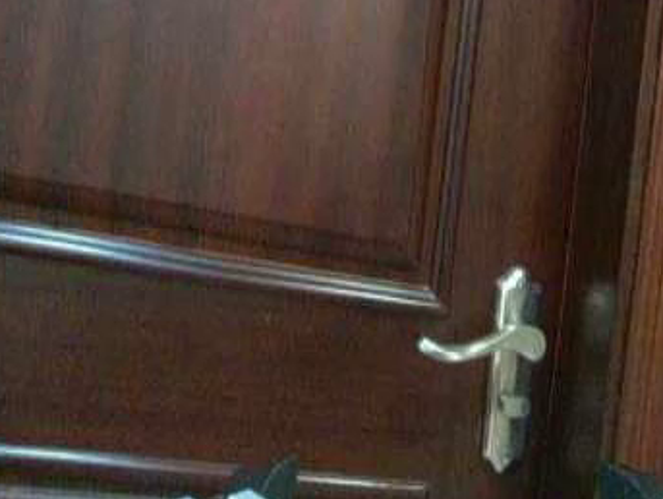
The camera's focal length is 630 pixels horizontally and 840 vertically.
Length of the straight line joining point (404, 293) and the door handle at (499, 364)?
10.1 centimeters
Please report the distance between the lens and the door handle at (499, 364).
56.3 centimeters
What depth does the camera see point (101, 343) at?
54.9 centimeters
please estimate depth for point (433, 455)
57.6 centimeters
What is the depth value of point (404, 293)?
56.9 centimeters
How far does the camera sit from point (592, 146)?
54.8 centimeters
